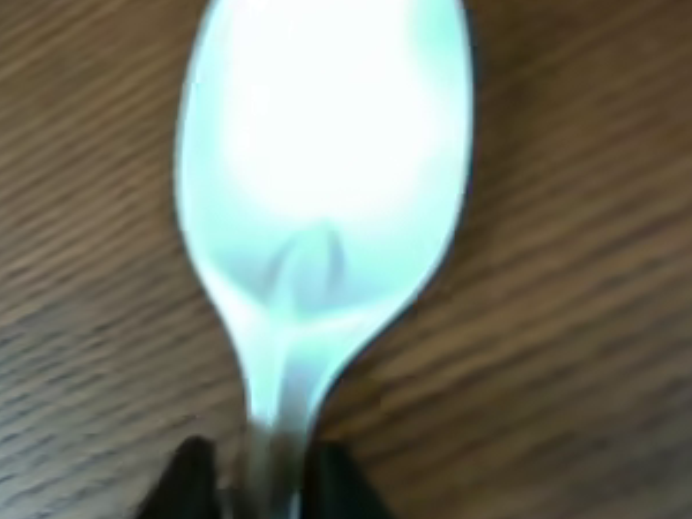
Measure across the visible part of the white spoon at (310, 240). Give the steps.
Actual size ~ 3.5 cm
Edges: (183, 232), (443, 249)
Apparent size = sqrt((443 - 183)**2 + (249 - 232)**2) = 261 px
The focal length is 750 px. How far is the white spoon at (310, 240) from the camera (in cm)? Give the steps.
Distance = focal length * actual size / apparent size = 750 * 3.5 / 261 = 10.1 cm
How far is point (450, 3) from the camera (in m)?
0.099
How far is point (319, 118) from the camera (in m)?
0.101
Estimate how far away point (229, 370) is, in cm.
10.5
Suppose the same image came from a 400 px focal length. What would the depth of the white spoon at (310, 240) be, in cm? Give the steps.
Distance = focal length * actual size / apparent size = 400 * 3.5 / 261 = 5.4 cm
